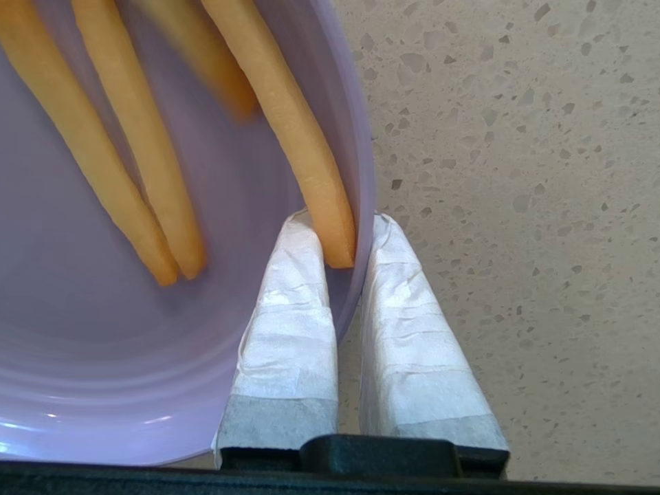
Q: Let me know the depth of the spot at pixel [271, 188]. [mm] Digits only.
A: 138
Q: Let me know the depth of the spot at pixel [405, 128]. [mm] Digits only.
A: 121
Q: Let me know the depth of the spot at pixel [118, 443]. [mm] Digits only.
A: 158
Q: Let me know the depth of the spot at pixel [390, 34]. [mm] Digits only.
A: 109
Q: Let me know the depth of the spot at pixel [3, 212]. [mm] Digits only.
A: 139
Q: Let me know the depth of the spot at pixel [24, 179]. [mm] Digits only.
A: 134
